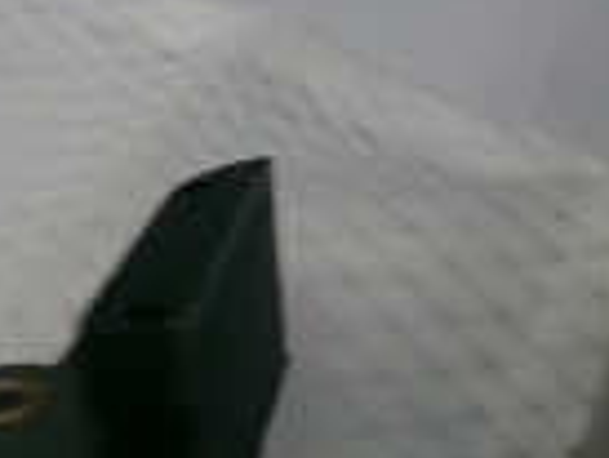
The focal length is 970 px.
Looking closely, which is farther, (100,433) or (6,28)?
(6,28)

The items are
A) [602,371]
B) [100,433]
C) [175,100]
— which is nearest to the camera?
[100,433]

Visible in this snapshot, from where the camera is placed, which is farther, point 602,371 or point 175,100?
point 175,100

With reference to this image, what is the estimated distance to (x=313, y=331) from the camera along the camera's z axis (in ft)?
0.492

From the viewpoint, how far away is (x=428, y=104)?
7.45 inches

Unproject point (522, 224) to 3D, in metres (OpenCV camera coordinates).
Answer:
(0.036, -0.001, 0.156)

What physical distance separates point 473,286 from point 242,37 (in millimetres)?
73

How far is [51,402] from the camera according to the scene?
0.076m

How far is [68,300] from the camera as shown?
0.521 ft

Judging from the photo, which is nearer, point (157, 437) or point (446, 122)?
point (157, 437)

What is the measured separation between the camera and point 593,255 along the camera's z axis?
0.151 m

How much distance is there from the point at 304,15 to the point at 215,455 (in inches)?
5.18

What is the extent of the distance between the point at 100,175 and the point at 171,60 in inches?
1.16

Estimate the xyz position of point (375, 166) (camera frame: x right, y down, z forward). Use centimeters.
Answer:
(1.4, -1.1, 17.8)

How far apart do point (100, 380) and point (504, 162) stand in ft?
0.391

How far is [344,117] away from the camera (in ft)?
0.608

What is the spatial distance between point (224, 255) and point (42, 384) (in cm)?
2.0

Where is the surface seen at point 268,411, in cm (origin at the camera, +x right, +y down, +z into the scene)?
(-0.3, 1.9, 10.2)

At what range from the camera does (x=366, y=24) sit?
7.88 inches

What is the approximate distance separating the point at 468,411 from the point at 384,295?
2.3 cm

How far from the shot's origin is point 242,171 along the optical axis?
0.350ft

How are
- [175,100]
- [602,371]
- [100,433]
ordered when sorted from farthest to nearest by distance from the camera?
[175,100], [602,371], [100,433]

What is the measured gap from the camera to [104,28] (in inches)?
7.47
